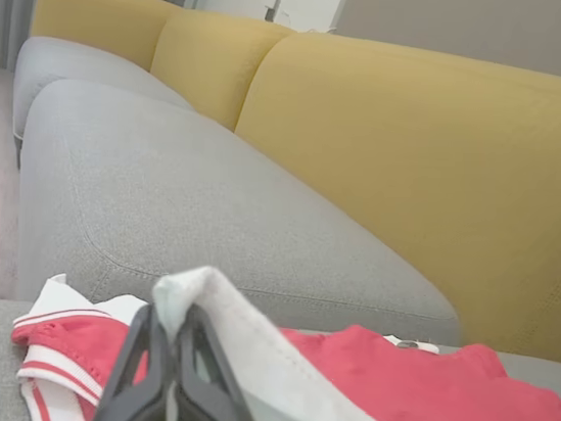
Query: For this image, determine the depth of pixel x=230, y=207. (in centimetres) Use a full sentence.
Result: Seen from the camera, pixel x=230, y=207 lies at a depth of 66.8 centimetres.
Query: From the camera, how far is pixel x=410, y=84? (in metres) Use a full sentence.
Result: Measured from the camera, pixel x=410, y=84 is 1.032 metres away.
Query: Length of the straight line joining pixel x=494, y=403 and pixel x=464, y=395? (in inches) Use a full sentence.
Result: The distance of pixel x=494, y=403 from pixel x=464, y=395 is about 1.1 inches.
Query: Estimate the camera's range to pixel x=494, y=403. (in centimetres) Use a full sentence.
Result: The distance between the lens and pixel x=494, y=403 is 38.0 centimetres.
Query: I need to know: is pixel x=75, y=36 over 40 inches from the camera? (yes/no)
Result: yes
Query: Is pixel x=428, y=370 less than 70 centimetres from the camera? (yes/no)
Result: yes
